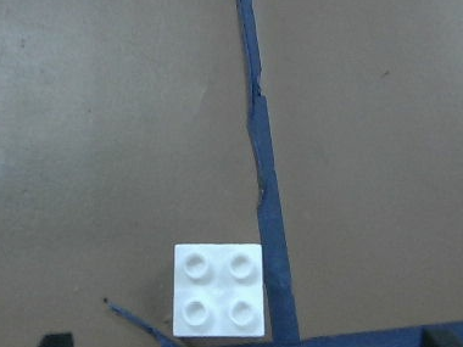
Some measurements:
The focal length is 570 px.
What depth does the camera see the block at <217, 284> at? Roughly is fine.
8 in, roughly.
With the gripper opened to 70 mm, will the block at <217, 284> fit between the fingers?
Yep.
